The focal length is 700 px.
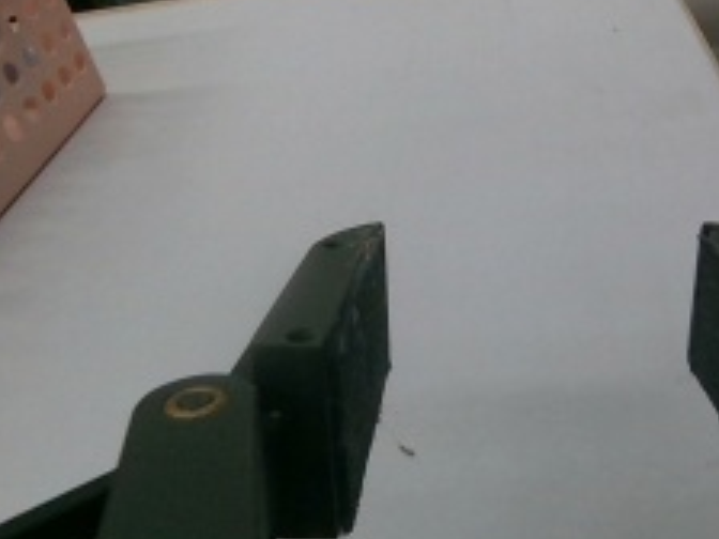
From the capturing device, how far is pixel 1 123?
0.957ft

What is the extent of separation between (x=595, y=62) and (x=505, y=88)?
3.9cm

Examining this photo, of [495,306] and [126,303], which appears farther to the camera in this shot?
[126,303]

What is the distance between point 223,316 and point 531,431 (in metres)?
0.100

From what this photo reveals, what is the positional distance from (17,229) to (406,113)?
5.94 inches

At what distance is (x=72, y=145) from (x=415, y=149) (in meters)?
0.162

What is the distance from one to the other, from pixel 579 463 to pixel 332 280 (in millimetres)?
84

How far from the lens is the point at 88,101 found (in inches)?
13.70

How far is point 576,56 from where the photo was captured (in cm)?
27.9

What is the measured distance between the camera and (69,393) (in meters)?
0.207

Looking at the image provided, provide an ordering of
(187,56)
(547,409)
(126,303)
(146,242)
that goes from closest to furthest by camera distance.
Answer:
1. (547,409)
2. (126,303)
3. (146,242)
4. (187,56)

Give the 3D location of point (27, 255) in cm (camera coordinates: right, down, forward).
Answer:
(-11.4, -0.5, 26.9)

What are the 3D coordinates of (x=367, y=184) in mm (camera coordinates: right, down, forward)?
(4, -30, 246)

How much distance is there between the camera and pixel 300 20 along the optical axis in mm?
388

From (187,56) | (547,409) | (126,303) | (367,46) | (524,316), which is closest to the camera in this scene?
(547,409)

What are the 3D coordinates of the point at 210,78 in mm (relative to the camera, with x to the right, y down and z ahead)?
(-71, -93, 355)

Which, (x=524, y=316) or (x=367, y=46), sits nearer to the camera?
(x=524, y=316)

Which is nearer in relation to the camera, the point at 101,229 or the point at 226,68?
the point at 101,229

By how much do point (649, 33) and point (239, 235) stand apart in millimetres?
188

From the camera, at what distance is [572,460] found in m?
0.144

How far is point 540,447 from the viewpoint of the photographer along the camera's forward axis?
15.0 cm

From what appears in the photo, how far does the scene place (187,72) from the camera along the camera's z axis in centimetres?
36.9

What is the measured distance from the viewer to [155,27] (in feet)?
1.427
